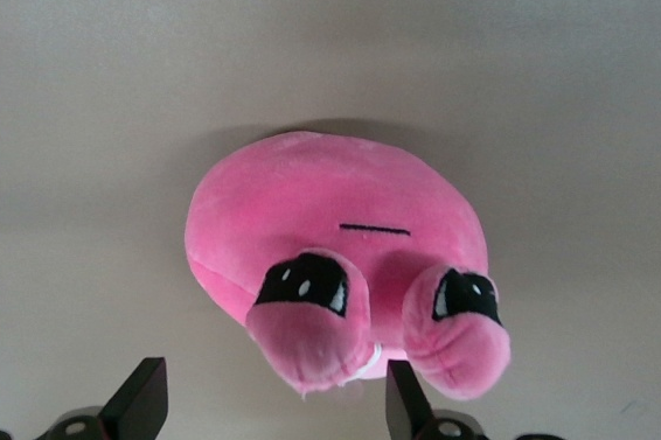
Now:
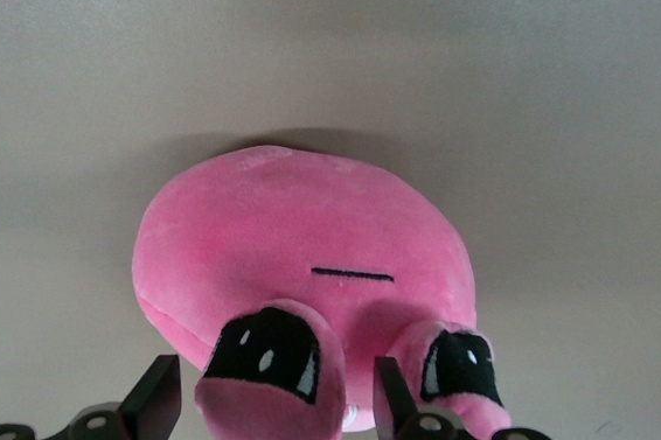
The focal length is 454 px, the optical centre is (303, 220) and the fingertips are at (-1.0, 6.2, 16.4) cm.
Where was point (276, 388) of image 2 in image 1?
[313, 304]
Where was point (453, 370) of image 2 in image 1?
[459, 297]
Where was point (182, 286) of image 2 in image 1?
[231, 246]
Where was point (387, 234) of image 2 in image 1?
[403, 197]
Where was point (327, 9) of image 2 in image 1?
[350, 17]
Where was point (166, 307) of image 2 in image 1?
[216, 266]
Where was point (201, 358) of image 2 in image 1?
[245, 307]
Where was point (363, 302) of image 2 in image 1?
[384, 252]
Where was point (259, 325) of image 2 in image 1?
[297, 264]
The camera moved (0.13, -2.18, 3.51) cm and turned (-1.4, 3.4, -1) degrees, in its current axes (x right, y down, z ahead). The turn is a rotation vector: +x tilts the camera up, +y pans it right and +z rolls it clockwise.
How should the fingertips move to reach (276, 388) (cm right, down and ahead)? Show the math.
Same point in image 1: (313, 304)
Lens distortion: small
Without the rotation = (313, 304) rotated by (1.4, -3.4, 1) degrees = (285, 293)
Parallax in y = 293 - 388 = -95 px
Pixels from centre = 293 - 220 = 73 px
Depth = (focal length × move down - pixels from centre × move ahead) / parallax = (454 × (-2.18) - 73 × 3.51) / (-95) = (-989.72 - 256.23) / (-95) = -1245.95 / (-95) = 13.1 cm
Right of the camera = (x - centre x) × depth / focal length = (276 - 303) × 13.1 / 454 = -0.8 cm
Down from the camera = (y - centre y) × depth / focal length = (388 - 220) × 13.1 / 454 = 4.8 cm
Offset = (right, down, depth) - fingertips = (-0.8, 4.8, 13.1) - (-1.0, 6.2, 16.4) = (0.2, -1.4, -3.3) cm
Between the fingers? maybe
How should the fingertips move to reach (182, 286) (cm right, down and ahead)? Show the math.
Same point in image 1: (231, 246)
Lens distortion: small
Without the rotation = (231, 246) rotated by (1.4, -3.4, 1) degrees = (203, 234)
Parallax in y = 234 - 286 = -52 px
Pixels from centre = 234 - 220 = 14 px
Depth = (focal length × move down - pixels from centre × move ahead) / parallax = (454 × (-2.18) - 14 × 3.51) / (-52) = (-989.72 - 49.14) / (-52) = -1038.86 / (-52) = 20.0 cm
Right of the camera = (x - centre x) × depth / focal length = (182 - 303) × 20.0 / 454 = -5.3 cm
Down from the camera = (y - centre y) × depth / focal length = (286 - 220) × 20.0 / 454 = 2.9 cm
Offset = (right, down, depth) - fingertips = (-5.3, 2.9, 20.0) - (-1.0, 6.2, 16.4) = (-4.3, -3.3, 3.6) cm
Between the fingers? no
